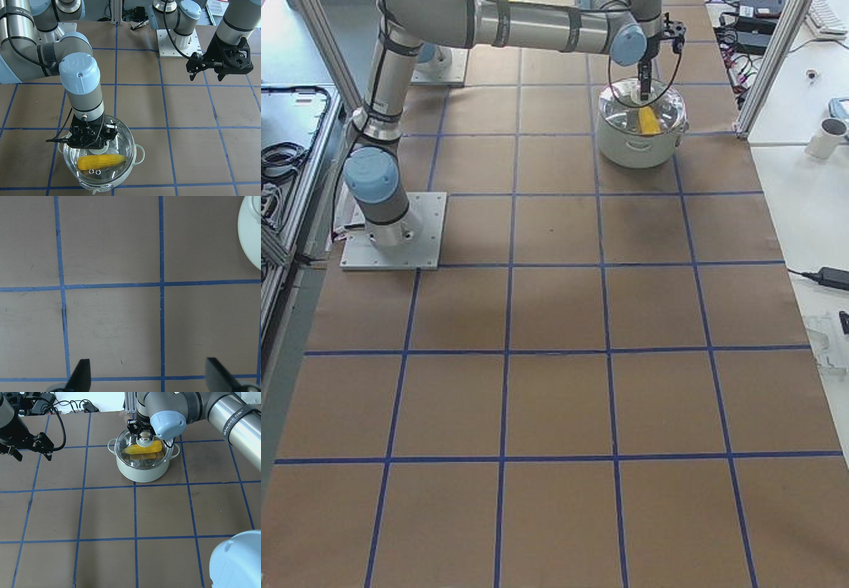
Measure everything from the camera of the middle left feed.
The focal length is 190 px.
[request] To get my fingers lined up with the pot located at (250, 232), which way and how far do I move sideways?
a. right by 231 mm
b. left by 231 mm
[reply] a.
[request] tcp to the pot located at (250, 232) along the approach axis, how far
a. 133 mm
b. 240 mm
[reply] b.
